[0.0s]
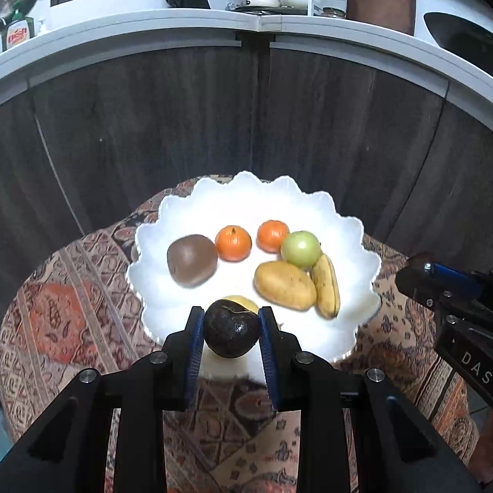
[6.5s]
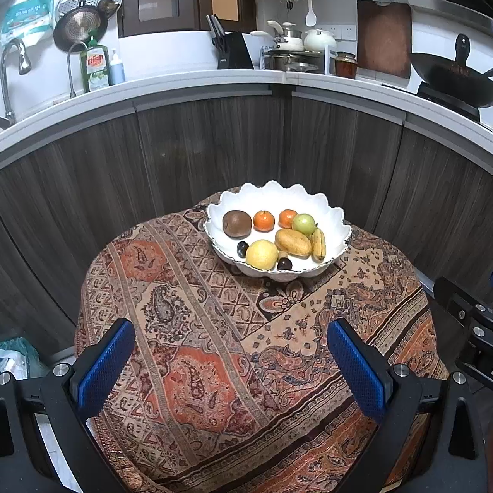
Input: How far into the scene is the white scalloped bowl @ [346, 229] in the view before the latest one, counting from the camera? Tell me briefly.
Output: Estimated at 290 mm.
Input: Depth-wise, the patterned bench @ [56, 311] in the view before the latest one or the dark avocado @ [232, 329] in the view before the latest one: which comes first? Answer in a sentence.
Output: The dark avocado is the nearer one.
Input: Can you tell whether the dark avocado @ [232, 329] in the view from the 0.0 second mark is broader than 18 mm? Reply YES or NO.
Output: YES
